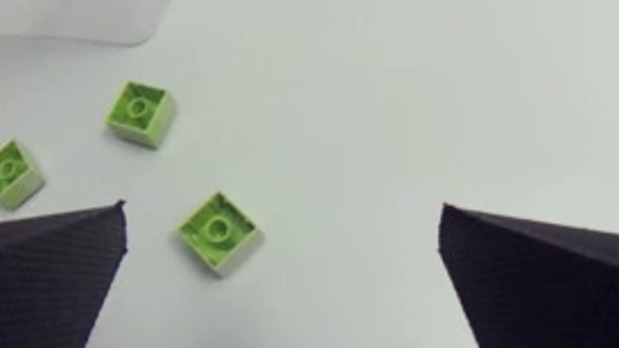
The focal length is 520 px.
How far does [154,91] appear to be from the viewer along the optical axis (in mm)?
301

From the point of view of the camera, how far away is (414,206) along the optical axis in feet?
0.909

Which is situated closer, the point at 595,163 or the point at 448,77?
the point at 595,163

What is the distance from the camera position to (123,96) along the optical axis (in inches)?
11.86

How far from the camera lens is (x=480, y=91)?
30.0 cm

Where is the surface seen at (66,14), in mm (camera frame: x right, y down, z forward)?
(-173, -108, 322)

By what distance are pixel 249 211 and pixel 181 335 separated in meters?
0.079

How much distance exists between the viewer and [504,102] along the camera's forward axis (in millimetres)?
296

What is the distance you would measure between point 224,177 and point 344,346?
0.118 m

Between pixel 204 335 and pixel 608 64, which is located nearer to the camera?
pixel 204 335

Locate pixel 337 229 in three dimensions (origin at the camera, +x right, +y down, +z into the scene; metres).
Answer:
(0.015, 0.030, 0.277)

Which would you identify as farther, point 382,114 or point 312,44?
point 312,44

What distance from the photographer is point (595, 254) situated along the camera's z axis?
6.0 centimetres

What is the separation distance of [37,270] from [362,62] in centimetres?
27.4

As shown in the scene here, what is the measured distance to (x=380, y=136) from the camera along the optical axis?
29.6 centimetres

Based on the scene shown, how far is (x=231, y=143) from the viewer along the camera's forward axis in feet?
0.998

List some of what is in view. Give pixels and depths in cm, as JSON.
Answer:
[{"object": "lime brick", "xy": [218, 231], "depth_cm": 27.3}]

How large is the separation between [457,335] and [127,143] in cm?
22.5
